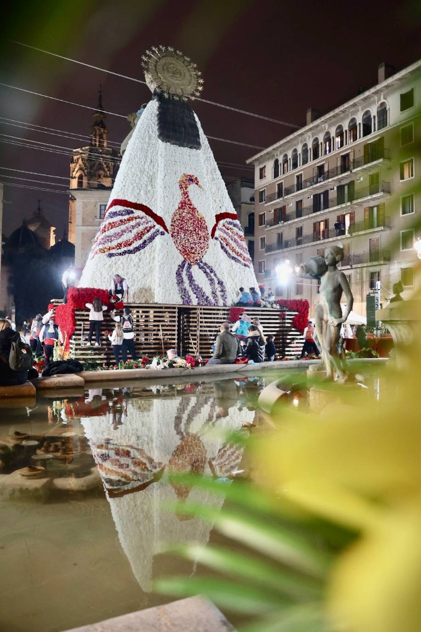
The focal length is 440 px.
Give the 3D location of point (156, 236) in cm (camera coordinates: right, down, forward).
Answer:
(-188, -278, 1540)

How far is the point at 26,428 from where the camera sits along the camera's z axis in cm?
586

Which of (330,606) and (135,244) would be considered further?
(135,244)

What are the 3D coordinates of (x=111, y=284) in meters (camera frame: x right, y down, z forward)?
(-3.28, -1.06, 14.54)

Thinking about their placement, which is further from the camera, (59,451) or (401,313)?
(59,451)

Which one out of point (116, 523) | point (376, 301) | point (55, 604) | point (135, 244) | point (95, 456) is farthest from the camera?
point (376, 301)

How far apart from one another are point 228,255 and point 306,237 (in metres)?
15.4

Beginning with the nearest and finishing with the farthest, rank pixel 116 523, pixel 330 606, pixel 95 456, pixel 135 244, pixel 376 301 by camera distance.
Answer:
pixel 330 606 < pixel 116 523 < pixel 95 456 < pixel 135 244 < pixel 376 301

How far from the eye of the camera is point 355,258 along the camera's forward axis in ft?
2.21

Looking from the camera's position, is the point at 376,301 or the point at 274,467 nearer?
the point at 274,467

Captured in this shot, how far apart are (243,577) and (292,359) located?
14550mm

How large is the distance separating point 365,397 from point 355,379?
0.94m

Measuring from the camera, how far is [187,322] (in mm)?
14828

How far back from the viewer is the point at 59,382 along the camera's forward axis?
9.41 m

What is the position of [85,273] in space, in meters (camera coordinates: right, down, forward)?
(-4.29, -1.45, 15.08)

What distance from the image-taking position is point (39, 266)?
43094 mm

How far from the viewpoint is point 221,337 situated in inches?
485

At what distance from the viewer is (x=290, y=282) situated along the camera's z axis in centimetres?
3119

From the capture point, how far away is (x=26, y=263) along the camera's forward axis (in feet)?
140

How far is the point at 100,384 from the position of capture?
1037cm

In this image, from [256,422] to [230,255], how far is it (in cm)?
1139

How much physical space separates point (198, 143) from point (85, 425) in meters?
13.7

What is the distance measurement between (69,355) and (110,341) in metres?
1.47
